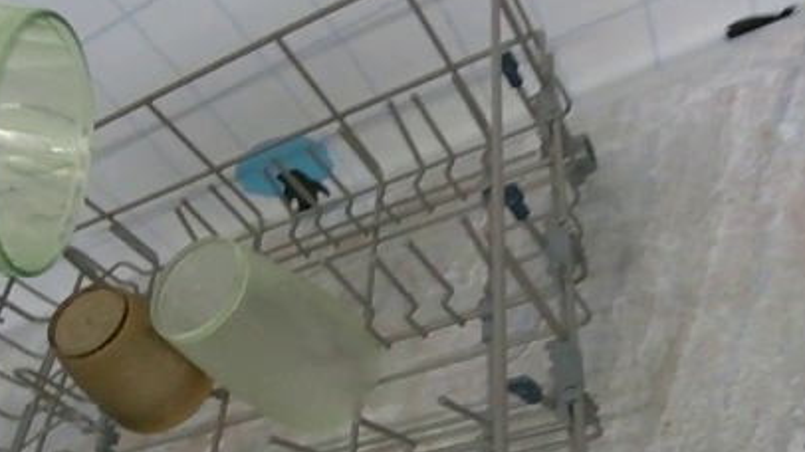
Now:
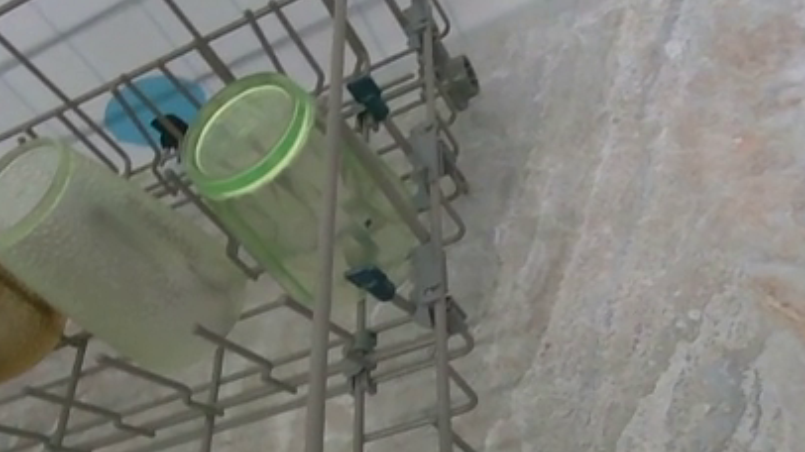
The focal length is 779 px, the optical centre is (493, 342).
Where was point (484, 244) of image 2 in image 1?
[604, 319]
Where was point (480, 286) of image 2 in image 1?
[601, 360]
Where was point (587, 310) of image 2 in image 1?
[706, 391]
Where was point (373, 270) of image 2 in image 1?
[526, 380]
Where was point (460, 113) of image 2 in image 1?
[580, 189]
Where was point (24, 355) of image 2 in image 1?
[180, 410]
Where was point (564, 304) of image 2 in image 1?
[682, 384]
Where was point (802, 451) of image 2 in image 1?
out of view
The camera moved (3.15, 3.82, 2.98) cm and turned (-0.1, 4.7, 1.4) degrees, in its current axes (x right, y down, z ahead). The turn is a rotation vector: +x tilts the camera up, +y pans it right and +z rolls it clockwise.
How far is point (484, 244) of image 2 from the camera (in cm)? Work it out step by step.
In image 1: (604, 319)
Lens distortion: small
Without the rotation = (604, 319) rotated by (0.1, -4.7, -1.4) degrees = (539, 316)
Parallax in y = 316 - 244 = 72 px
Pixels from centre = 316 - 342 = -26 px
Depth = (focal length * move down - pixels from centre * move ahead) / parallax = (779 * 3.82 - (-26) * 2.98) / 72 = (2975.78 - (-77.48)) / 72 = 3053.26 / 72 = 42.4 cm
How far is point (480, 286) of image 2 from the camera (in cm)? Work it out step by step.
In image 1: (601, 360)
Lens distortion: small
Without the rotation = (601, 360) rotated by (0.1, -4.7, -1.4) degrees = (537, 357)
Parallax in y = 357 - 286 = 71 px
Pixels from centre = 357 - 342 = 15 px
Depth = (focal length * move down - pixels from centre * move ahead) / parallax = (779 * 3.82 - 15 * 2.98) / 71 = (2975.78 - 44.7) / 71 = 2931.08 / 71 = 41.3 cm
